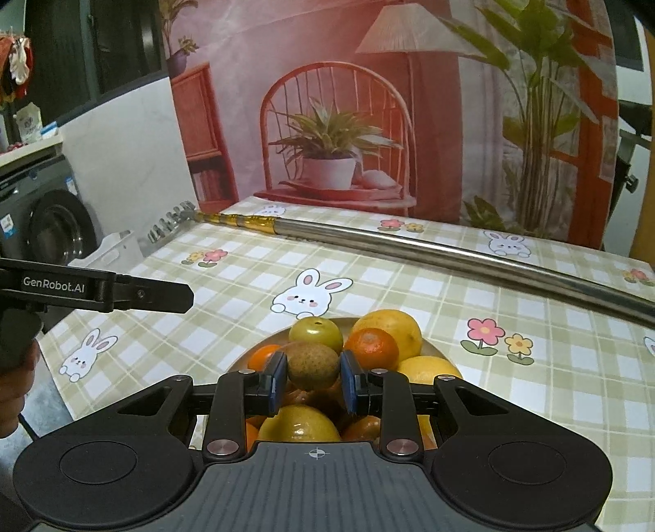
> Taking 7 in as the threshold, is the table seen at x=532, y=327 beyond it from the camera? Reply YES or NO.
YES
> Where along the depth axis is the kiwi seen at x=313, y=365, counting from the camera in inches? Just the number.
5.5
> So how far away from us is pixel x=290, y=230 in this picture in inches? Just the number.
20.5
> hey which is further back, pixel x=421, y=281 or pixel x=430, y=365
pixel x=421, y=281
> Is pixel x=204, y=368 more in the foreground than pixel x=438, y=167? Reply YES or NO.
YES
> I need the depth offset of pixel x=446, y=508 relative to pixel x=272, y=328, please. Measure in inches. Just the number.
-12.4
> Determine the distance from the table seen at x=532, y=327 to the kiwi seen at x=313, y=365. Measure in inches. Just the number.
11.0
